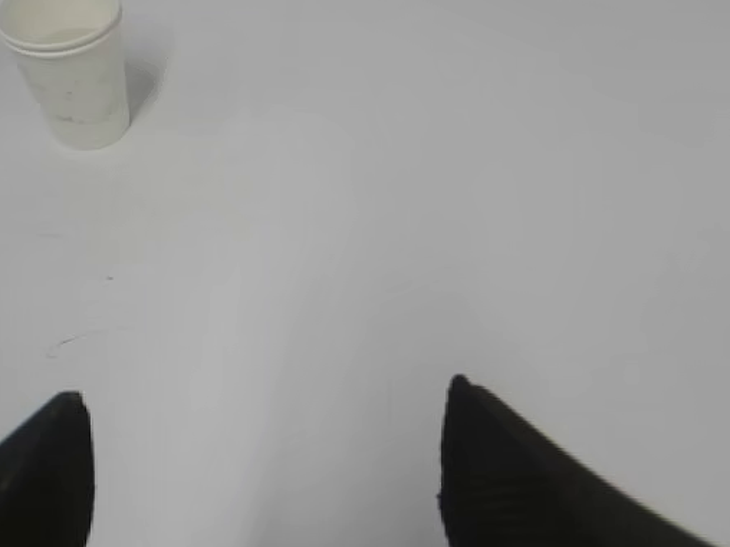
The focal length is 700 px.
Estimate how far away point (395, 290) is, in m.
0.39
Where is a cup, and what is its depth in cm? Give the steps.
Pixel: (72, 63)
Edges: (26, 85), (121, 32)
Apparent span = √((121 − 26)² + (85 − 32)²) = 109 px
Real span ≈ 6.3 cm
Depth = focal length × real span ÷ apparent span = 700 × 6.3 ÷ 109 = 40.5 cm
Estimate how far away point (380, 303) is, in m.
0.39
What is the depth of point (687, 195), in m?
0.43
